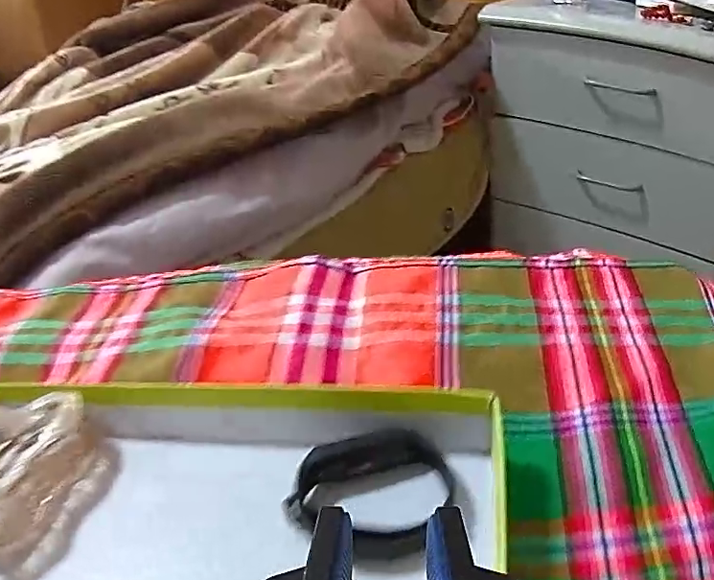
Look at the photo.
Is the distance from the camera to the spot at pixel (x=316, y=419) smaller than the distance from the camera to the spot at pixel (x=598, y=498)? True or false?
False.
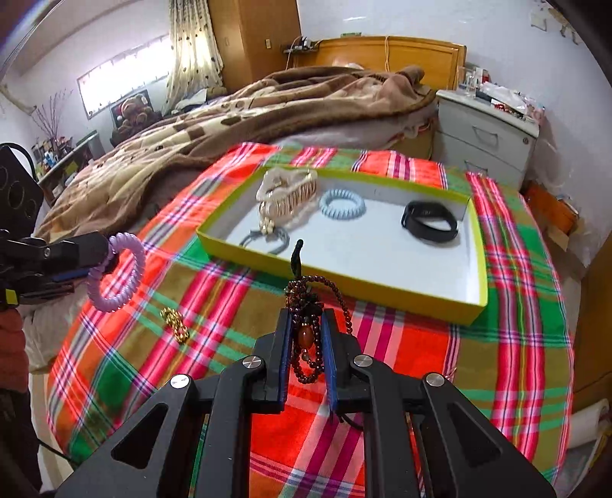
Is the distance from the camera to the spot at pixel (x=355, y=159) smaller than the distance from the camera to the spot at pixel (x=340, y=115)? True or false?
True.
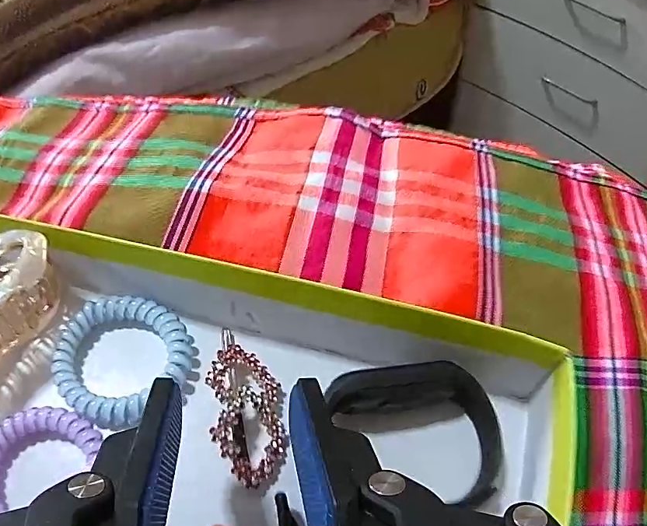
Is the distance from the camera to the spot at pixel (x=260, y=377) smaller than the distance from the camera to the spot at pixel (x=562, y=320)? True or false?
True.
